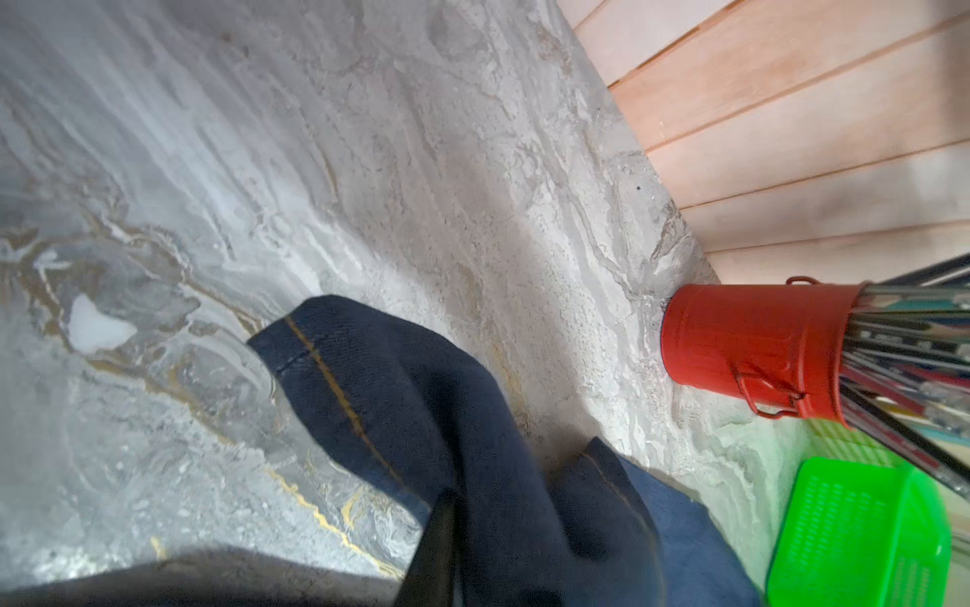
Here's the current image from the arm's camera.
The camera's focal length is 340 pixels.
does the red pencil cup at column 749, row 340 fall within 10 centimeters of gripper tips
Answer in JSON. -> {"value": false}
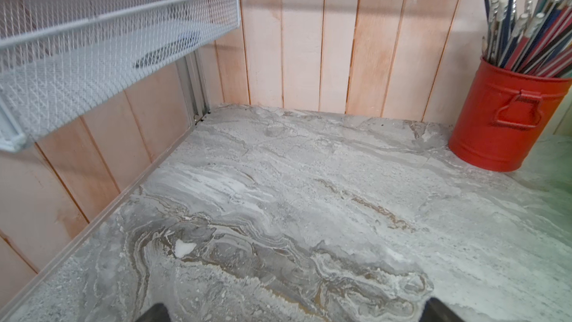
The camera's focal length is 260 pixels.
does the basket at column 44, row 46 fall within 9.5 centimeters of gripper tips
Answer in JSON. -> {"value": false}
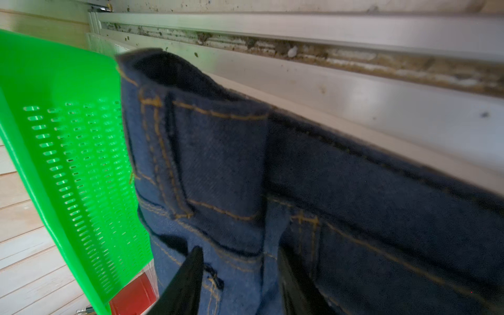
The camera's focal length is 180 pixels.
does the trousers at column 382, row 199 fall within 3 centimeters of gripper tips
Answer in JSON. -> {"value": false}
